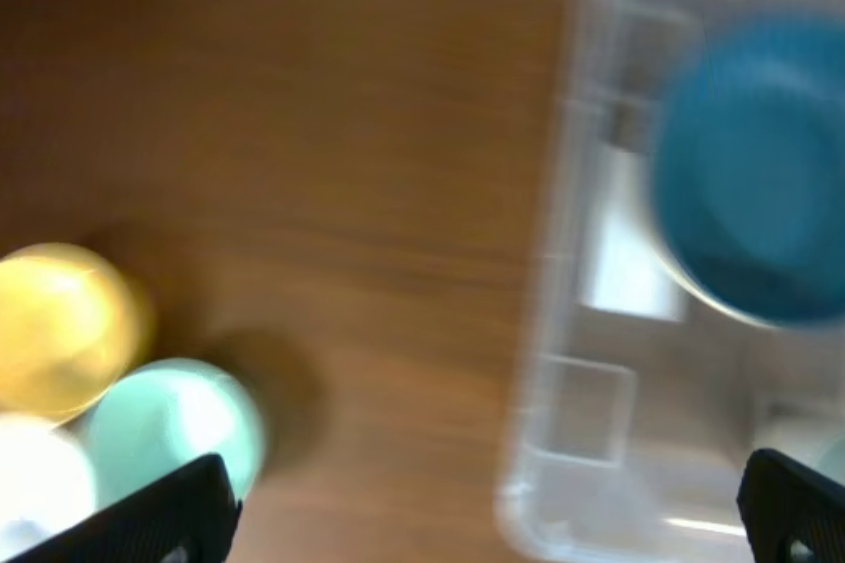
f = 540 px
- Estimate how much forward motion is left before the fingertips come level with the round blue bowl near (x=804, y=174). Answer in centimeters. Return JSON.
- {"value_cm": 28.8}
- how far left-right is the green cup relative to the hand
Answer in centimeters. Return JSON. Positive means left.
- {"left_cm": 24.0}
- You're trying to reach the round blue bowl. Move left or right? Return JSON.
- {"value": "right"}
- What's the remaining forward stroke to the green cup in centimeters? Return JSON.
- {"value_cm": 24.6}
